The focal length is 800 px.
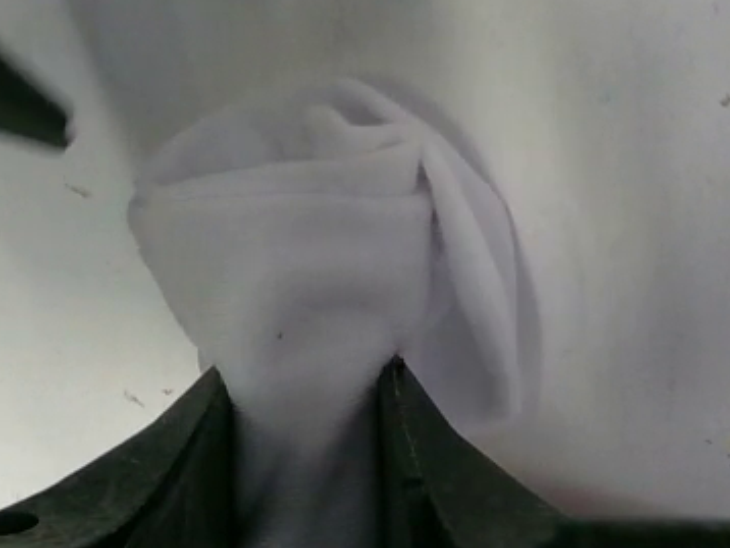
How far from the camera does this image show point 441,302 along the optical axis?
0.455 feet

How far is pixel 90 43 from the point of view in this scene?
173mm

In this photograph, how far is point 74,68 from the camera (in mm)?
178

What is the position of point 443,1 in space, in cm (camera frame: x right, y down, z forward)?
(1.3, -4.5, 13.3)

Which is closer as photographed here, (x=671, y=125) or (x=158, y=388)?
(x=671, y=125)

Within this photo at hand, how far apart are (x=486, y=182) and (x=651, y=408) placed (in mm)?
50

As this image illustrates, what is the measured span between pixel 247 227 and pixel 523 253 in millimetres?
52

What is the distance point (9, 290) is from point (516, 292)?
0.15m

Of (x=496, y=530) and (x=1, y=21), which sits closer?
(x=496, y=530)

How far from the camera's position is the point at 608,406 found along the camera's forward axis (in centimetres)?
14.8

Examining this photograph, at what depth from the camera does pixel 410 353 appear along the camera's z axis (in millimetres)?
141

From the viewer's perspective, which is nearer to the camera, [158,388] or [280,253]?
[280,253]

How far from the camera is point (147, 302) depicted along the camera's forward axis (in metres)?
0.20

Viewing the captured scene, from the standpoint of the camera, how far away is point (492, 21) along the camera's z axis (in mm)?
131

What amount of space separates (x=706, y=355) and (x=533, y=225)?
0.04 m

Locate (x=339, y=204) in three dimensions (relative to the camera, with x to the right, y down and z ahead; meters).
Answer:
(-0.004, -0.010, 0.120)

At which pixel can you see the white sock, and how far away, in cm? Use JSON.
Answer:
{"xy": [323, 267], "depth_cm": 12.0}

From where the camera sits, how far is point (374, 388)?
0.420 ft
